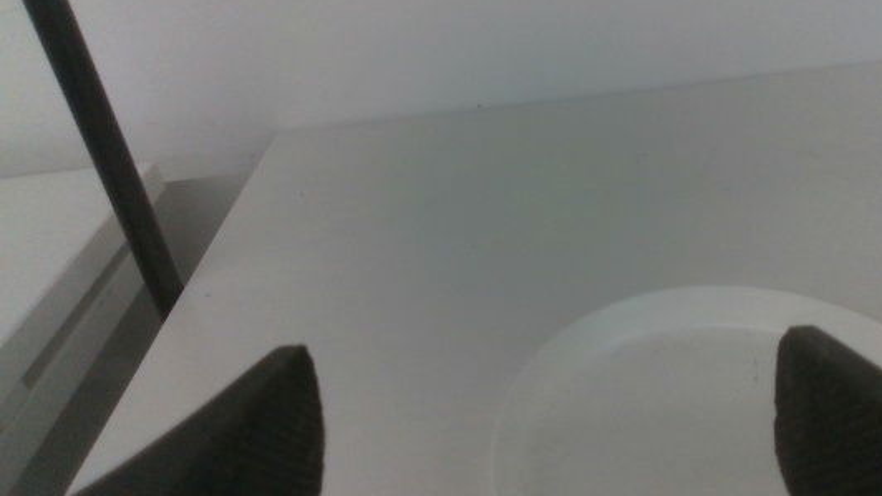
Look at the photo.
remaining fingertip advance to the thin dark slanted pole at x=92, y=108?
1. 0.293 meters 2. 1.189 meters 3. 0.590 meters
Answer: 1
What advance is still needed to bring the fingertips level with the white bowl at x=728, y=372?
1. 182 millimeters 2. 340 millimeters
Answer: 1
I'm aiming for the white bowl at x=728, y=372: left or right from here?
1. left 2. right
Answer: 2
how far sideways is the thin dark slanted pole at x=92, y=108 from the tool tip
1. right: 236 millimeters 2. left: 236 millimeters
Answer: 2
